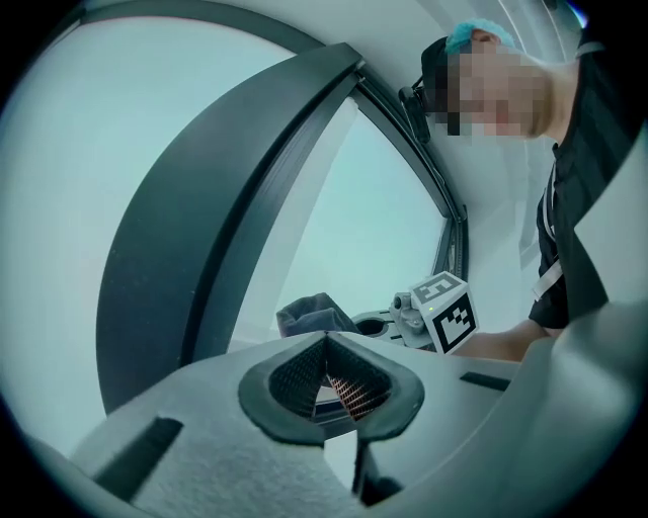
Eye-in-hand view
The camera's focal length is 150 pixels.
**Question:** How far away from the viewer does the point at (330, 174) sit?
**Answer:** 36.3 centimeters.

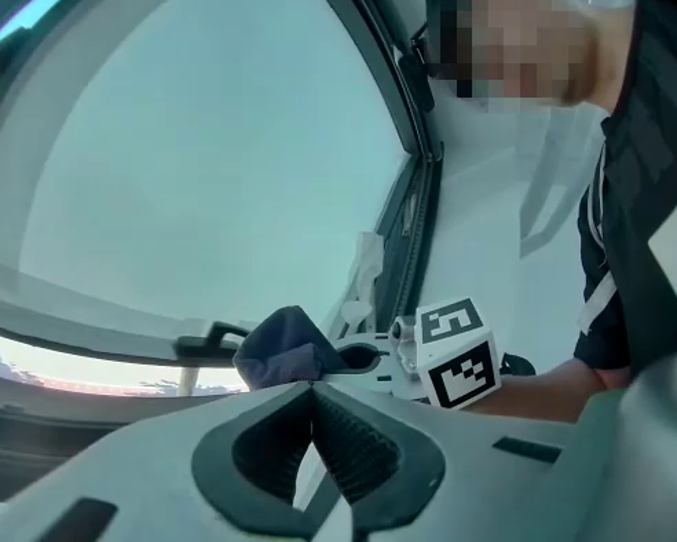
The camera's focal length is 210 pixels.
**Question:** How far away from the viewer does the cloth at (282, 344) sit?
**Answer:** 18.2 centimeters.

